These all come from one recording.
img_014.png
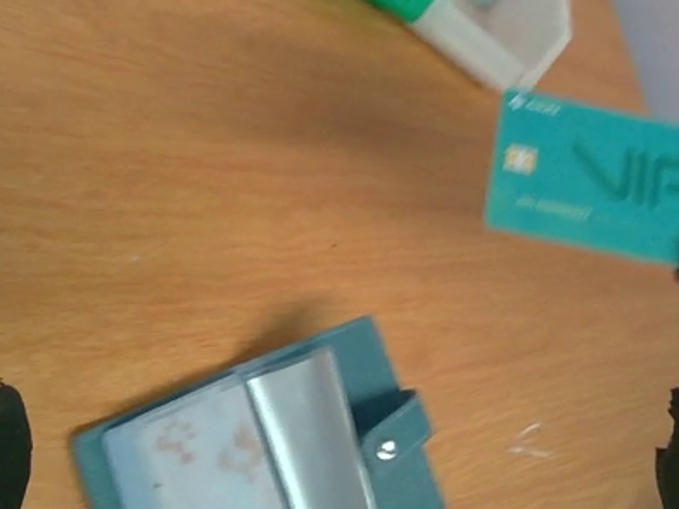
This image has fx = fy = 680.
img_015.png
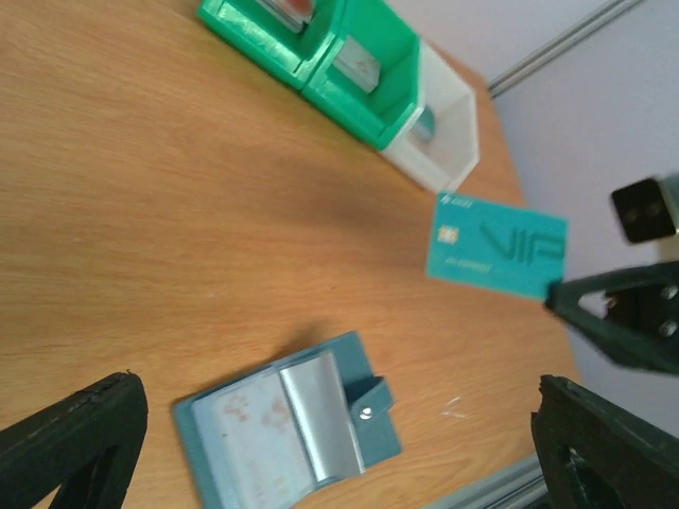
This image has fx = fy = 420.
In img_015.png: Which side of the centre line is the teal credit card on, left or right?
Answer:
Right.
